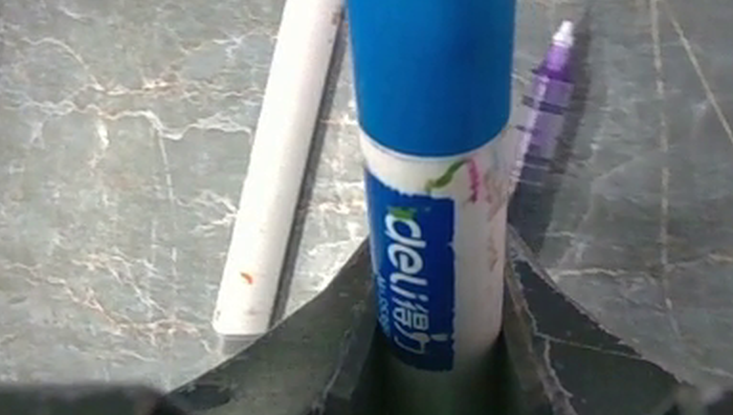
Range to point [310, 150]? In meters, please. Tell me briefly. Point [310, 150] has a depth from the camera of 0.195 m.
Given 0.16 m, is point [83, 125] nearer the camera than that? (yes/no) No
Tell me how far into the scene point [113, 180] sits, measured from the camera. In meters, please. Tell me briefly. Judging by eye, point [113, 180] is 0.221 m from the camera.
